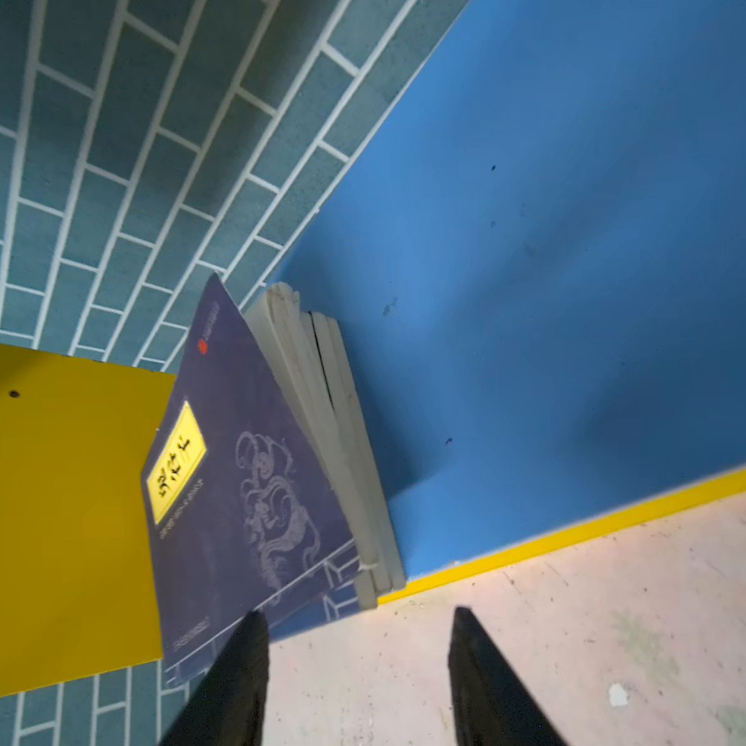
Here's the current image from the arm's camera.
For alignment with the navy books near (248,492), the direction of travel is left.
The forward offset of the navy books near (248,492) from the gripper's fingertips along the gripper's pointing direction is ninety-one millimetres.
